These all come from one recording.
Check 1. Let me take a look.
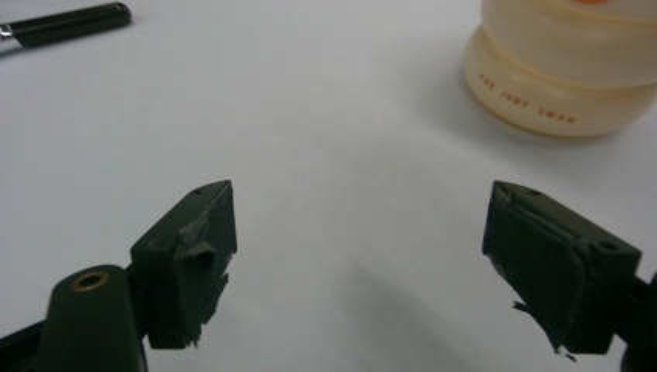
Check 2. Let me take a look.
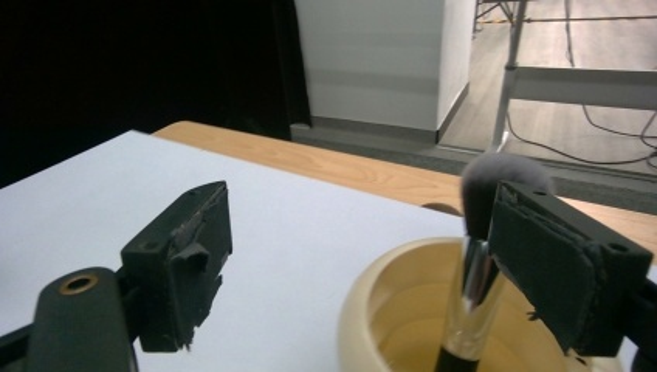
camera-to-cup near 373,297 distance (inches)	6.1
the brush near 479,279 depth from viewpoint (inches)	4.9
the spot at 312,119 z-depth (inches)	79.7
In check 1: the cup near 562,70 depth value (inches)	6.1
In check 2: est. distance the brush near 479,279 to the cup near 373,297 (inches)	2.0
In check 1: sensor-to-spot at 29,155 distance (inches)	7.5
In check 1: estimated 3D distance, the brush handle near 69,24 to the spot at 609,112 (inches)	14.0
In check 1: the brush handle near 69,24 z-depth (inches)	9.9
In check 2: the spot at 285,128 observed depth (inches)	59.8
